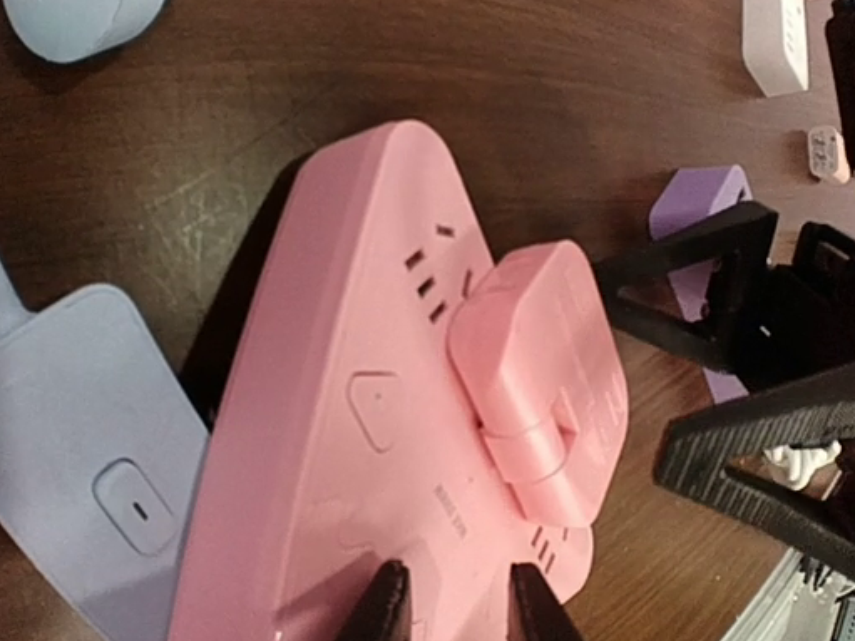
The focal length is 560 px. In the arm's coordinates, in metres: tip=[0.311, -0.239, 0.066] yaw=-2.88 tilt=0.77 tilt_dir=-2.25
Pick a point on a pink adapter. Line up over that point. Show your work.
Pink adapter: at (425, 410)
Going straight down, the gripper lands at: (419, 561)
Gap right in the picture ≈ 0.005 m
Gap up in the picture ≈ 0.030 m
Picture right, in the arm's axes = (cos(yaw), sin(yaw)) = (cos(-2.88), sin(-2.88)) = (-0.966, -0.259)
Picture up, in the arm's axes = (-sin(yaw), cos(yaw)) = (0.259, -0.966)
Move = gap right * picture right + gap up * picture up = 0.005 * (-0.966, -0.259) + 0.030 * (0.259, -0.966) = (0.003, -0.030) m
New position = tip + move = (0.311, -0.239) + (0.003, -0.030) = (0.314, -0.269) m
Length of the move = sqrt(0.003^2 + (-0.030)^2) = 0.030 m
Already lined up (within 0.02 m)? 0.030 >= 0.02, so no
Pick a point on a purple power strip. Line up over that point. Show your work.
Purple power strip: at (696, 193)
Going straight down, the gripper lands at: (419, 561)
Gap right in the picture ≈ 0.166 m
Gap up in the picture ≈ 0.097 m
Picture right, in the arm's axes = (cos(yaw), sin(yaw)) = (cos(-2.88), sin(-2.88)) = (-0.966, -0.259)
Picture up, in the arm's axes = (-sin(yaw), cos(yaw)) = (0.259, -0.966)
Move = gap right * picture right + gap up * picture up = 0.166 * (-0.966, -0.259) + 0.097 * (0.259, -0.966) = (-0.135, -0.137) m
New position = tip + move = (0.311, -0.239) + (-0.135, -0.137) = (0.176, -0.376) m
Length of the move = sqrt((-0.135)^2 + (-0.137)^2) = 0.192 m
Already lined up (within 0.02 m)? 0.192 >= 0.02, so no
